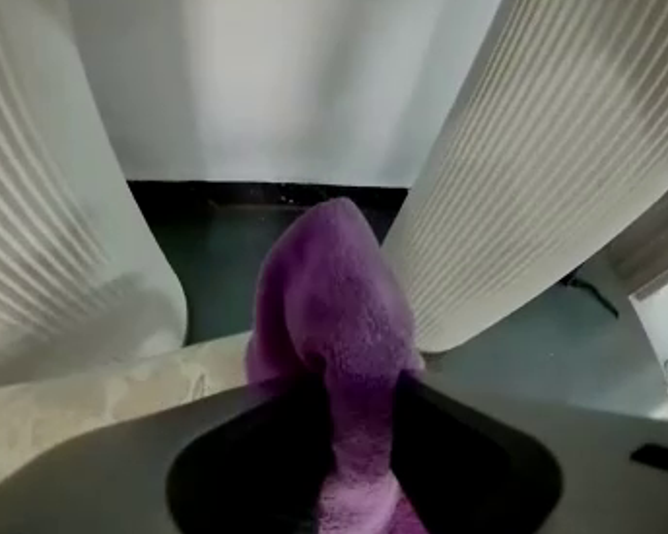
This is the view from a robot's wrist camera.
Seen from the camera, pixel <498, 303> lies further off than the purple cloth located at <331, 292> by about 34.2 cm.
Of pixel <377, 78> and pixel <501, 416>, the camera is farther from pixel <377, 78>.
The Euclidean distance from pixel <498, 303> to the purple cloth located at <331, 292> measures 43.9 cm.
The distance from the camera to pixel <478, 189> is 32.8 cm.
